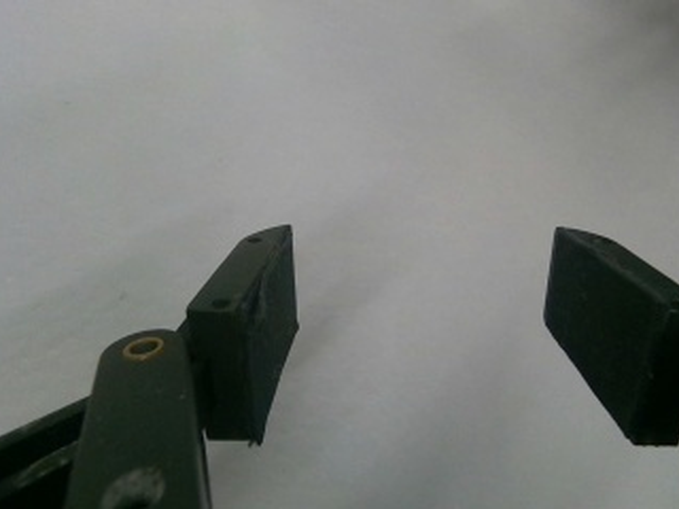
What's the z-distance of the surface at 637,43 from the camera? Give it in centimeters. Around 24.8 cm
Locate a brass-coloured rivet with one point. 143,348
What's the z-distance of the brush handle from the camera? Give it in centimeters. Not in view
